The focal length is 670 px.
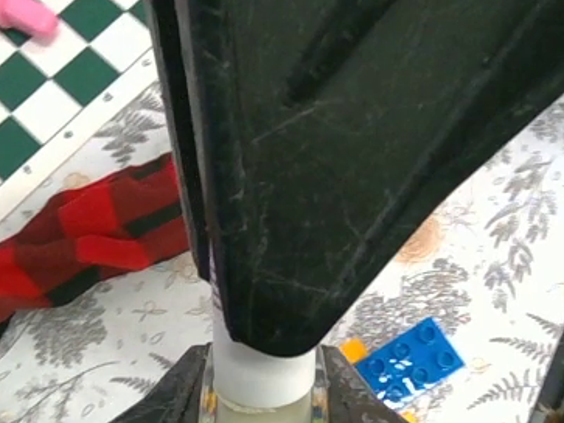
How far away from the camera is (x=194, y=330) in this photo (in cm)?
40.9

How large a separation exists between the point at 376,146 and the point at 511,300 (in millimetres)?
360

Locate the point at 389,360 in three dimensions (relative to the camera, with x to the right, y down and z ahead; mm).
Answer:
(57, 79, 349)

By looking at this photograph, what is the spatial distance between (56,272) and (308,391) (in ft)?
1.034

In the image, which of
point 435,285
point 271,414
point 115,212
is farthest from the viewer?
point 435,285

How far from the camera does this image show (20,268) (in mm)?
384

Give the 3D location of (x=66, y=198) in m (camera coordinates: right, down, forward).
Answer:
(-0.139, -0.008, 0.430)

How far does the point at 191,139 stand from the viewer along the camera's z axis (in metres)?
0.100

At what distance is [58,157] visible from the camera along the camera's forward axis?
0.458 m

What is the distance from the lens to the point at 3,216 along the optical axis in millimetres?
444

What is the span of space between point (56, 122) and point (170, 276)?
0.462 ft

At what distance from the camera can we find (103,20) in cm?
49.8

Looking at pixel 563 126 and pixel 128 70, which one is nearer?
pixel 563 126

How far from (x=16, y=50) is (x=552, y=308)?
1.334 ft

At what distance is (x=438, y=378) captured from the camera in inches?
13.58

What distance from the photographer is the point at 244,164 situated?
0.240 feet

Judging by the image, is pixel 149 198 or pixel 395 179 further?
pixel 149 198

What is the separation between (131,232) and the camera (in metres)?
0.379

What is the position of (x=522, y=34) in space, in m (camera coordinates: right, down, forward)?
(0.025, -0.018, 0.073)

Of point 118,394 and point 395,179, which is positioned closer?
point 395,179

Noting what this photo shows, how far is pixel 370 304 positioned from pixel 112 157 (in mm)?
198

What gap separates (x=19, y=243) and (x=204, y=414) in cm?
32.0

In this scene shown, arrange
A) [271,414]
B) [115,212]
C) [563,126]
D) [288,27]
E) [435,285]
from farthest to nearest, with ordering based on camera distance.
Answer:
[563,126], [435,285], [115,212], [271,414], [288,27]
